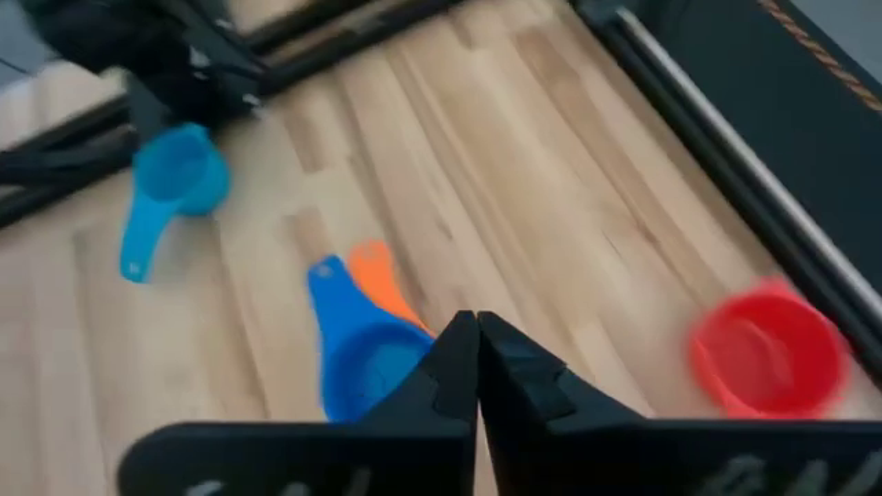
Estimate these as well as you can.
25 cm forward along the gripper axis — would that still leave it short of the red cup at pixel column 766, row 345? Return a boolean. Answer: false
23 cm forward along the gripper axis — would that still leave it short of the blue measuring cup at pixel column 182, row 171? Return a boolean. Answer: true
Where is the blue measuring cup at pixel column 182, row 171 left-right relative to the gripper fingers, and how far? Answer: 24.4 cm to the left
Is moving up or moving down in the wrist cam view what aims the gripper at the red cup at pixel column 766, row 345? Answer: down
